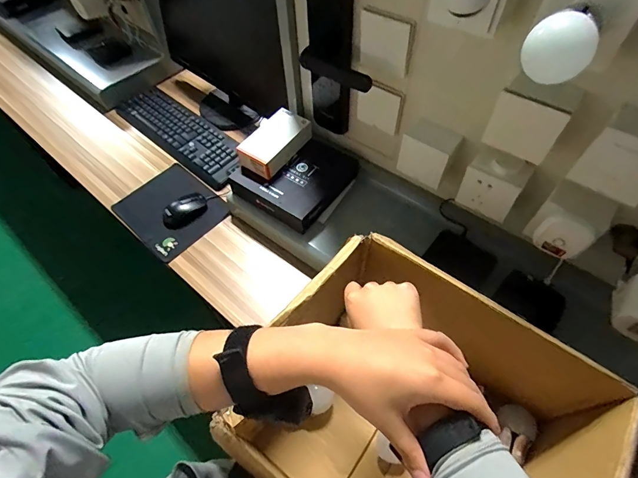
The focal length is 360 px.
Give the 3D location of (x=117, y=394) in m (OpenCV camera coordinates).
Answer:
(-0.157, 0.121, 0.279)

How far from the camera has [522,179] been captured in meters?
0.568

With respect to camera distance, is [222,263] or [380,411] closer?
[380,411]

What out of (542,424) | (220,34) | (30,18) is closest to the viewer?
(542,424)

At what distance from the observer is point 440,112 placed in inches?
25.95

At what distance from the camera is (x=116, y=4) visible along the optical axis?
3.553 feet

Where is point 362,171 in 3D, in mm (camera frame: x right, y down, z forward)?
(100, -154, 825)

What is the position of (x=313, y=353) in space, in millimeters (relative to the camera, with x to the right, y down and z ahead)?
(-4, 89, 278)

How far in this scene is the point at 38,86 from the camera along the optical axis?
126.7cm

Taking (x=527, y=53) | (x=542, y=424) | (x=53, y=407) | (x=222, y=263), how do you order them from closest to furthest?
(x=53, y=407) → (x=527, y=53) → (x=542, y=424) → (x=222, y=263)

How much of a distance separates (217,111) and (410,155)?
710mm

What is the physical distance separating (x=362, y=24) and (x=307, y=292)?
0.445m

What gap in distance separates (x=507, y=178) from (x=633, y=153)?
0.537ft

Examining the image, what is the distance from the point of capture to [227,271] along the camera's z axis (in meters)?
0.818

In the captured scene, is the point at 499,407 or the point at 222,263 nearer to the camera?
the point at 499,407

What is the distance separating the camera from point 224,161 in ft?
3.053

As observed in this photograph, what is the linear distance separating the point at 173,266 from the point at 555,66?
75.5 centimetres

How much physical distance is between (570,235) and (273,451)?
557 millimetres

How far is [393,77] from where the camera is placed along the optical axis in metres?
0.612

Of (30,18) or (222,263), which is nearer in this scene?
(222,263)

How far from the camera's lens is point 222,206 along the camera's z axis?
86.4 centimetres

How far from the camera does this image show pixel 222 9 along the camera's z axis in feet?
3.674

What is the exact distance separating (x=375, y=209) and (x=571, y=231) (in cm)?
41.2
